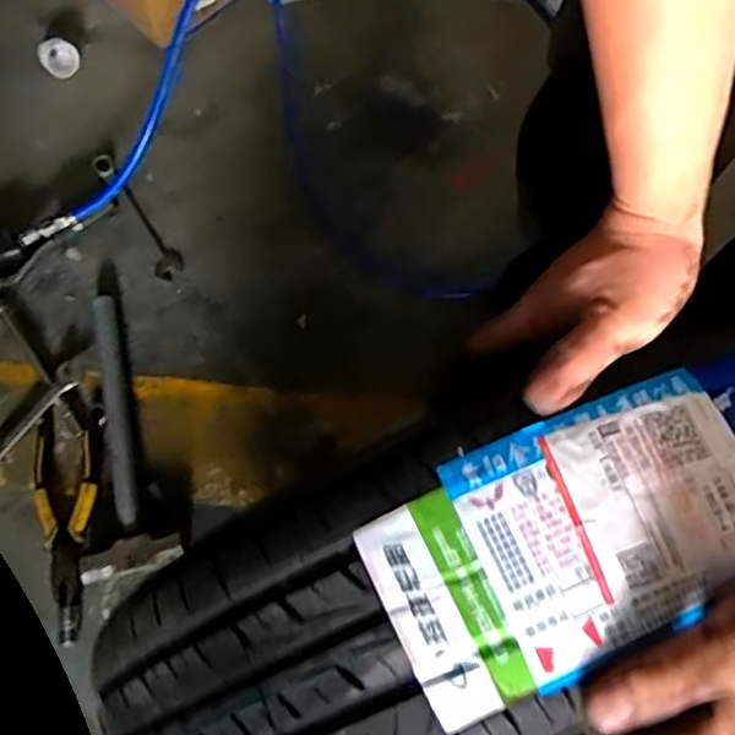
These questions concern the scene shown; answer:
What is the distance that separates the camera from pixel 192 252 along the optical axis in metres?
0.956

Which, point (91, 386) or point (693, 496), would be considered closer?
point (693, 496)

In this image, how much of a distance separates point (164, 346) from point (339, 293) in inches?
8.83

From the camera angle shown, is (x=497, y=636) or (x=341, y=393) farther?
(x=341, y=393)

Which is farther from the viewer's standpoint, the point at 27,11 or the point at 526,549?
the point at 27,11

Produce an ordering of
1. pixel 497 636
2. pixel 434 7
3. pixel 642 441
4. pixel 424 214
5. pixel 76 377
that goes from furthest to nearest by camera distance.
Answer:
pixel 434 7, pixel 424 214, pixel 76 377, pixel 642 441, pixel 497 636

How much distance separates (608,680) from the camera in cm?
29.6

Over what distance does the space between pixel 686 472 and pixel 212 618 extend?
0.225 m

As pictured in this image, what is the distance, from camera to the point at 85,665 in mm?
765

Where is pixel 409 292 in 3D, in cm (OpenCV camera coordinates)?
(5.3, -9.5, 95.0)

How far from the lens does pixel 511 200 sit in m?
0.969

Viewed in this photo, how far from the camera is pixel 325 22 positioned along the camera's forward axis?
111.2 cm

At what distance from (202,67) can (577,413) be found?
2.939 feet

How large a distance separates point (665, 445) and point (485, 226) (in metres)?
0.663

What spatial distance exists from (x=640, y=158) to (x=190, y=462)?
656mm

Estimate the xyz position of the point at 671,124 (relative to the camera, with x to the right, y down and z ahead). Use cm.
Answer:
(13.6, -10.9, 33.5)

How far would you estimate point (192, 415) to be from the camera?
884 millimetres

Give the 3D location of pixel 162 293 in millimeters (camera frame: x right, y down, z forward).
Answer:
(-253, -91, 926)

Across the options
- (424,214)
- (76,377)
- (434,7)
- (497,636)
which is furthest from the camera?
(434,7)

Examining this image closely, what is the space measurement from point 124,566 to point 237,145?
22.59 inches

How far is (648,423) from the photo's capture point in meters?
0.341

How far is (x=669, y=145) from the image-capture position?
338 mm

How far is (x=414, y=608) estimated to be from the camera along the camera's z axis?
1.026 feet
